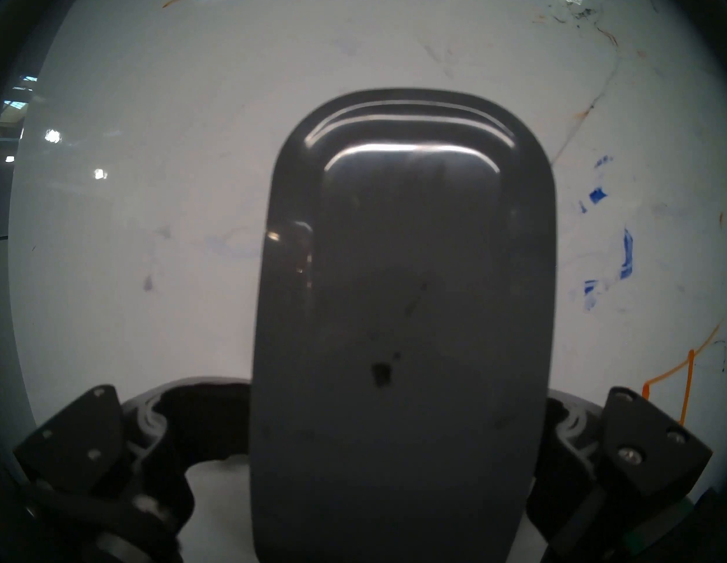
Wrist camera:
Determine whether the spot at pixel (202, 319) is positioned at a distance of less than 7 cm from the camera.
no

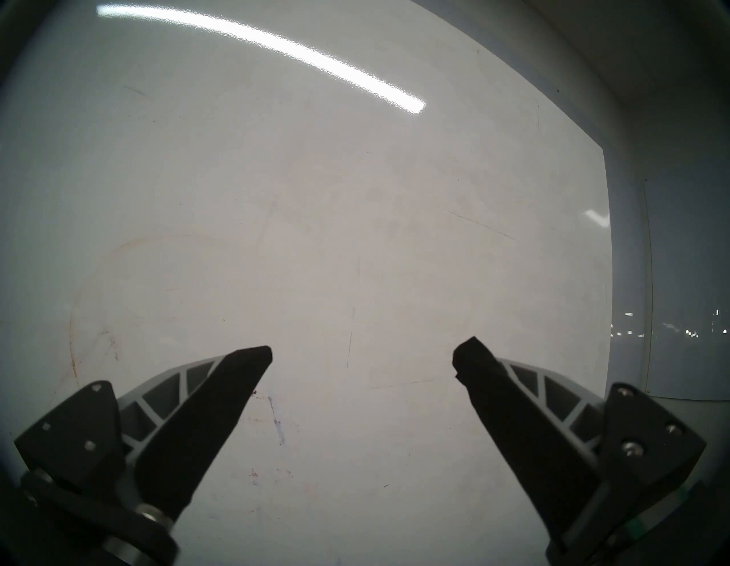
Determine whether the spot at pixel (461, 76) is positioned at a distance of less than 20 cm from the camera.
no

